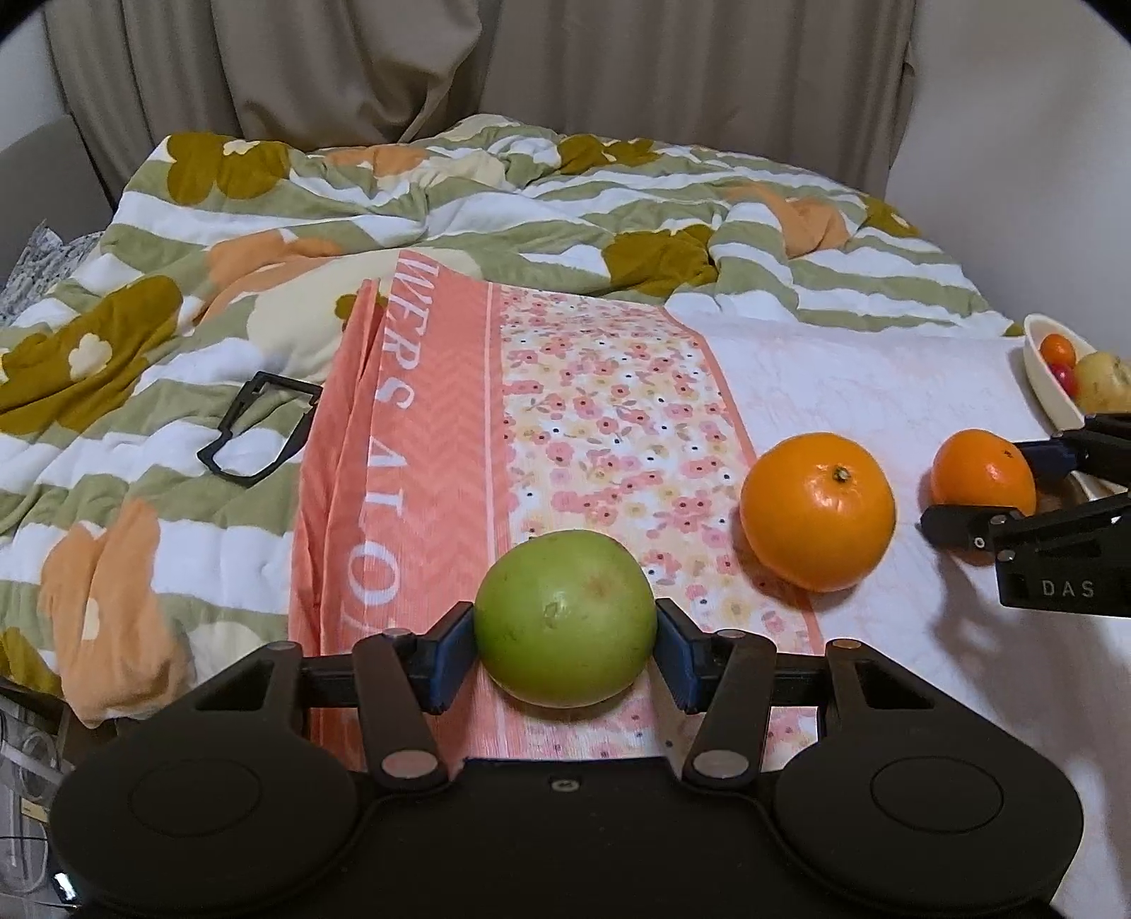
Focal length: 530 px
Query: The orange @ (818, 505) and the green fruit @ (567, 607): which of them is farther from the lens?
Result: The orange.
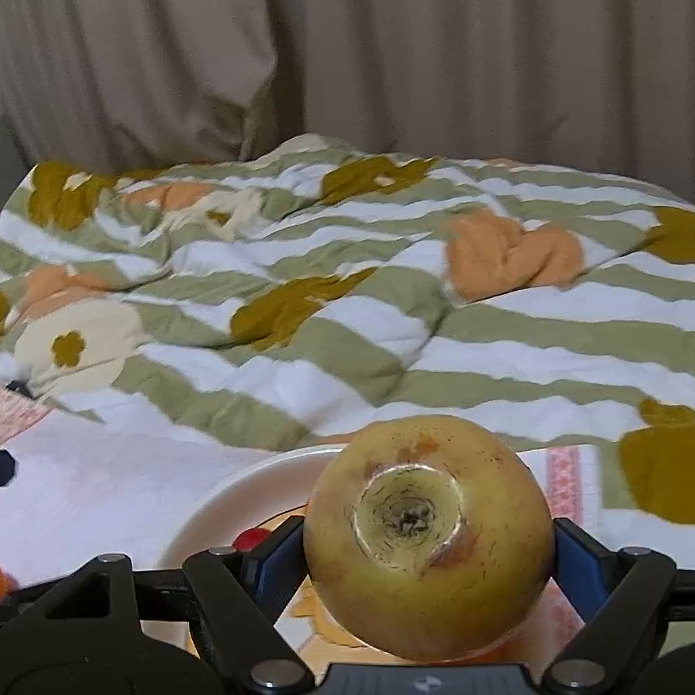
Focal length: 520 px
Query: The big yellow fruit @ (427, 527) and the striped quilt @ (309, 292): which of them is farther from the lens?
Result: The striped quilt.
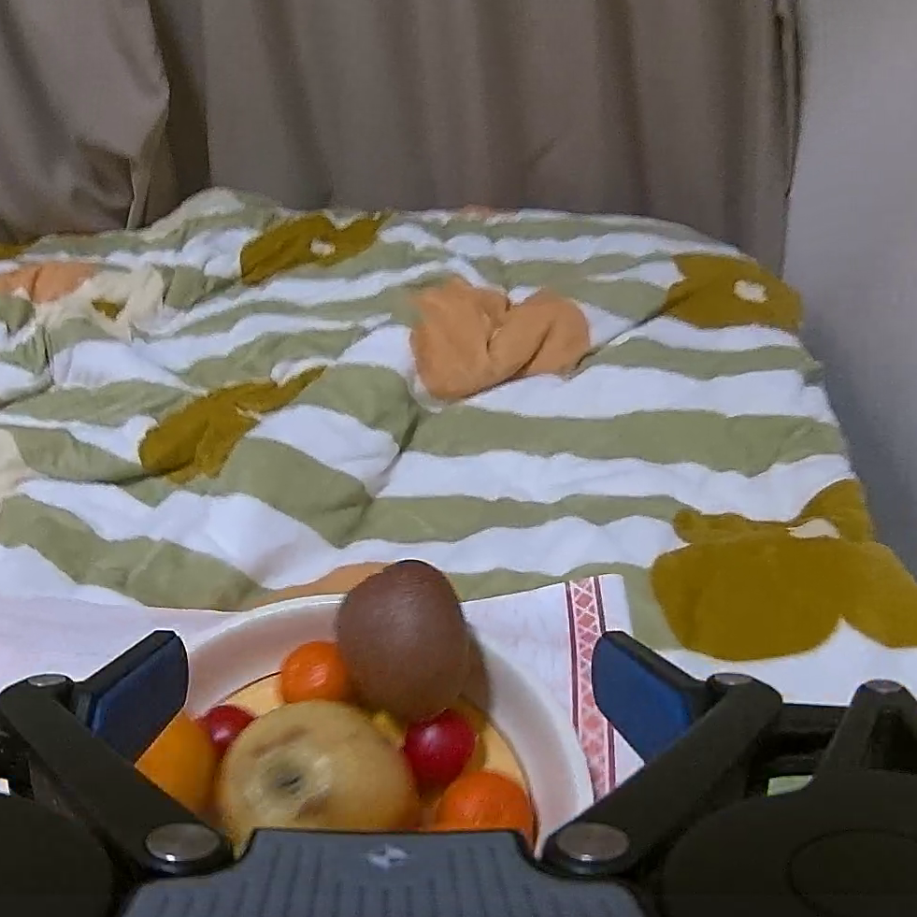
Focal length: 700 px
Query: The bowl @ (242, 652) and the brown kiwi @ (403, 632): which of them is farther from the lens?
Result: The bowl.
